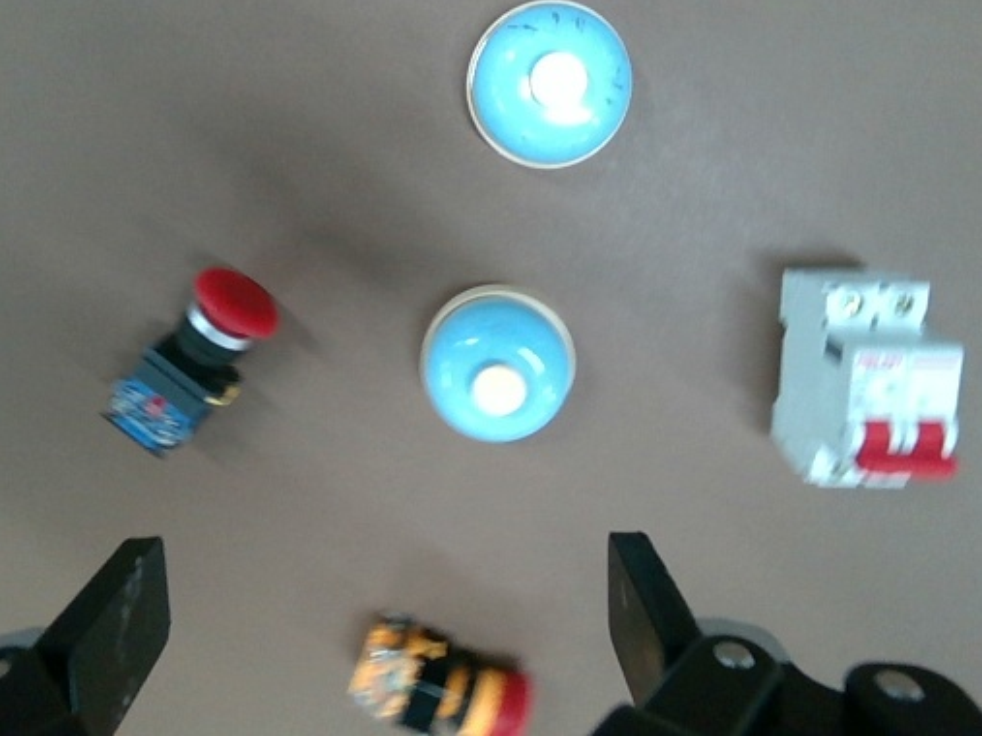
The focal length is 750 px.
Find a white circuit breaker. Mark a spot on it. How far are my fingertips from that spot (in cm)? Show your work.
Where the fingertips would meet: at (387, 547), depth ≈ 16.4 cm
White circuit breaker: at (864, 415), depth ≈ 25.3 cm
Ahead = object depth − fingertip depth = 25.3 − 16.4 = 8.9 cm
Right of the fingertips ≈ 15.6 cm
Down from the fingertips ≈ -1.2 cm
Straight-line distance = √(ahead² + right² + down²) = √(8.9² + 15.6² + (-1.2)²) = 18.0 cm
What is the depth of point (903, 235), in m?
0.303
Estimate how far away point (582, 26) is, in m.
0.266
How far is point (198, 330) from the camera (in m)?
0.299
